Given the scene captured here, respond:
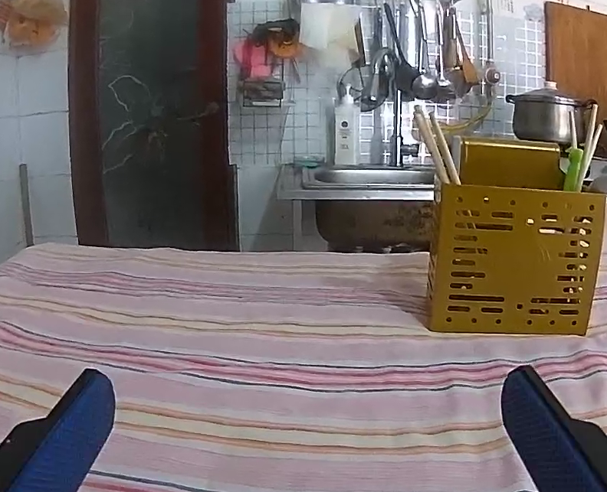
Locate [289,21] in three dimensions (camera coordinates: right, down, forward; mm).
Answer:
(-48, -747, 1453)

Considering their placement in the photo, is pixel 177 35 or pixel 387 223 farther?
pixel 177 35

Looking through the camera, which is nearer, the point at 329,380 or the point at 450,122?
the point at 329,380

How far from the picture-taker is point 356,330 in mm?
392

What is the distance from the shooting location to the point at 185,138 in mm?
1672

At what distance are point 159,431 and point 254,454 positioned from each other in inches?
2.40

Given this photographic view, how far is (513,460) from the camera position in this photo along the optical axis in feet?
0.747

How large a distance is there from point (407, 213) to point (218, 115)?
813 millimetres

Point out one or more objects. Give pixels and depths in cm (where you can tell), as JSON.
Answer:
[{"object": "striped tablecloth", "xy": [273, 366], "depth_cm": 33.6}, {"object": "sink", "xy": [359, 179]}, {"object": "yellow perforated utensil holder", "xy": [513, 263], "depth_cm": 37.2}, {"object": "dark door", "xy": [151, 68], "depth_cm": 160.0}]

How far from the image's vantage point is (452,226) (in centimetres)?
37.5

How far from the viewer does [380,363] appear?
342 millimetres

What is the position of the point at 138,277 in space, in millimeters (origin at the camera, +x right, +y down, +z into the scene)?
(-182, 35, 501)

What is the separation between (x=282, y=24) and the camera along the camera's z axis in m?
1.456

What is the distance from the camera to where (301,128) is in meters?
1.640

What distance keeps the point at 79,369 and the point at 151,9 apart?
1614 millimetres

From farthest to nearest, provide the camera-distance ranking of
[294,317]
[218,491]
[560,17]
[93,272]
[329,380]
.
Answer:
[560,17]
[93,272]
[294,317]
[329,380]
[218,491]

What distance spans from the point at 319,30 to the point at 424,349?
129.8cm

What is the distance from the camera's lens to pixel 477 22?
1.537 meters
